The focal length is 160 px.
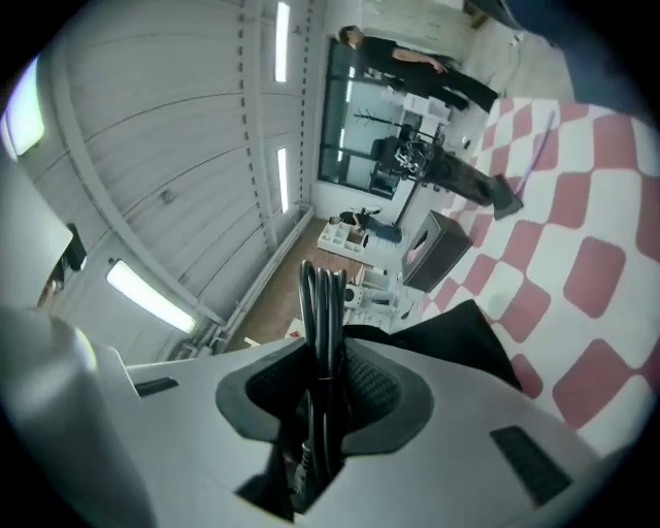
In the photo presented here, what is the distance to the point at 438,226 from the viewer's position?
1.083 ft

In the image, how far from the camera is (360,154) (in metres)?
3.359

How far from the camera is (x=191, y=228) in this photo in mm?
1554

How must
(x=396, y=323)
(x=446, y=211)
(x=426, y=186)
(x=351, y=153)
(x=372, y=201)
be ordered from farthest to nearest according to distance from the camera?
(x=372, y=201) > (x=351, y=153) > (x=426, y=186) > (x=396, y=323) > (x=446, y=211)

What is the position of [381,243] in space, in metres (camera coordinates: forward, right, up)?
(3.500, 1.238, 0.429)

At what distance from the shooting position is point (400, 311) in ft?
7.382

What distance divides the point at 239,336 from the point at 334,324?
3335mm

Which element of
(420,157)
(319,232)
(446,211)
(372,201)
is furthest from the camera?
(319,232)

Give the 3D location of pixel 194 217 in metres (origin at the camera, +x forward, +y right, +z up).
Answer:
(1.544, -1.649, 0.561)

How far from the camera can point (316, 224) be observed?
469.2 cm

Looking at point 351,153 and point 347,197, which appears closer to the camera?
point 351,153

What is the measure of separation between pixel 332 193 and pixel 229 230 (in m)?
2.956

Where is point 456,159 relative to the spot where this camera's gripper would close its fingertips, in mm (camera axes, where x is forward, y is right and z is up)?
(127, 274, 267)

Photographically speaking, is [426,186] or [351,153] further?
[351,153]

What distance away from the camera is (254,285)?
2915mm

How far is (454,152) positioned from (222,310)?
187.14 inches

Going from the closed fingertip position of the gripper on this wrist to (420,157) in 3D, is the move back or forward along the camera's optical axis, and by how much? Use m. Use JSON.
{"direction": "forward", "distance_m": 0.167}

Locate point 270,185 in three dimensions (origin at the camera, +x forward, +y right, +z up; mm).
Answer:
(2798, -1125, 1527)

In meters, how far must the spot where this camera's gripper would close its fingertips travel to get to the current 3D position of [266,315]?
3.249

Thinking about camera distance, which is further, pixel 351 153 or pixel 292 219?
pixel 292 219

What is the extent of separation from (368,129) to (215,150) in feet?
10.412

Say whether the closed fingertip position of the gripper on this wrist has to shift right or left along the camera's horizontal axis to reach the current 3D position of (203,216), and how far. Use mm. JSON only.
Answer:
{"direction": "left", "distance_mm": 1610}

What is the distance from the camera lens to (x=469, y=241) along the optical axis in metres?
0.301

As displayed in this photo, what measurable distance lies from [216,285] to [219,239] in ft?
2.574

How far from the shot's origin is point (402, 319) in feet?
6.916

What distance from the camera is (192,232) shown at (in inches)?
62.57

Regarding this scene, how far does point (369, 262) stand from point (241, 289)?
3003mm
